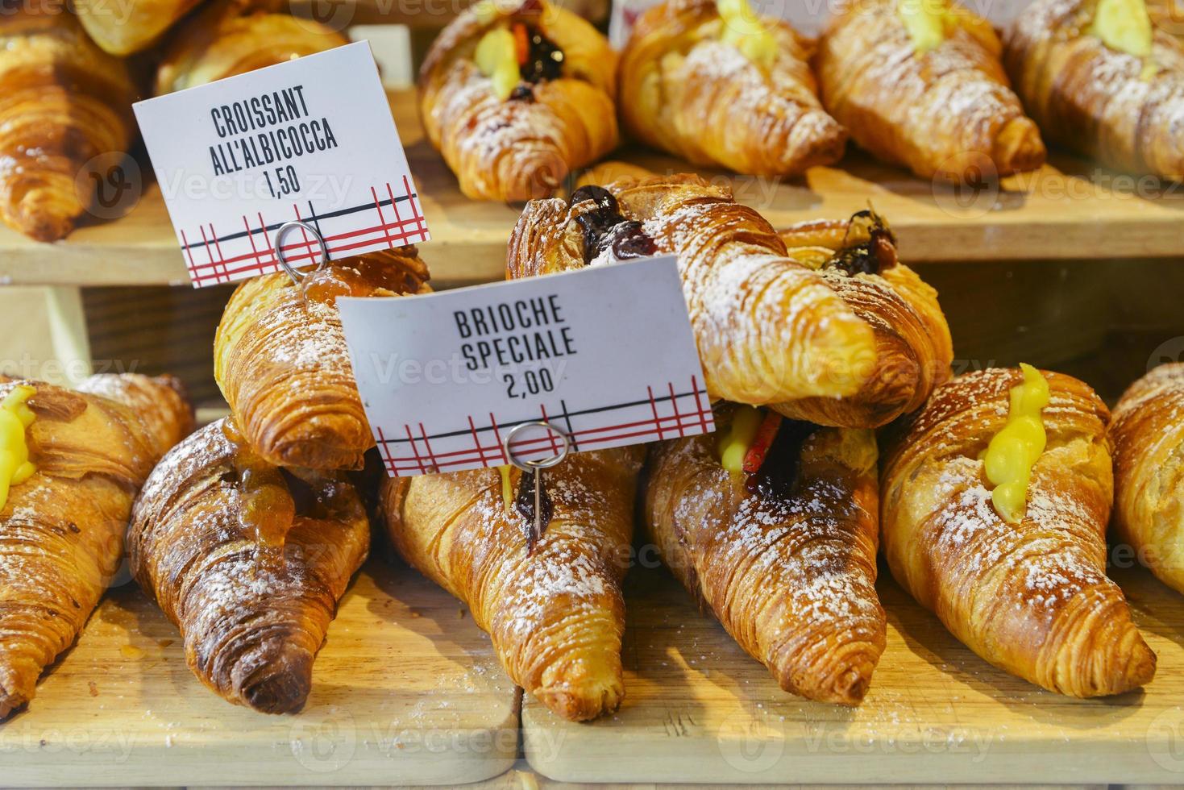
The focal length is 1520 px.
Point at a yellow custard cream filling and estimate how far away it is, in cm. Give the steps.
Pixel: (1017, 446)
Edges: (1003, 519), (1034, 367)
Apparent size = sqrt((1034 - 1003)^2 + (519 - 367)^2) = 155 px
True size: about 5.3 cm
Depth = focal length * true size / apparent size = 1520 * 5.3 / 155 = 52.0 cm
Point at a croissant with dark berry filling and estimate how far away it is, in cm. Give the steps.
Pixel: (777, 544)
Edges: (716, 411), (862, 698)
Apparent size = sqrt((862 - 716)^2 + (698 - 411)^2) = 322 px
True size: about 10.9 cm
Depth = focal length * true size / apparent size = 1520 * 10.9 / 322 = 51.5 cm
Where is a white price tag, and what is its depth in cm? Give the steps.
Pixel: (525, 366)
Edges: (359, 384), (696, 352)
Apparent size = sqrt((696 - 359)^2 + (384 - 352)^2) = 339 px
True size: about 10.5 cm
Depth = focal length * true size / apparent size = 1520 * 10.5 / 339 = 47.1 cm
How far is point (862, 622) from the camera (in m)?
0.483
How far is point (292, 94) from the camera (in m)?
0.508
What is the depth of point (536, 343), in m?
0.470
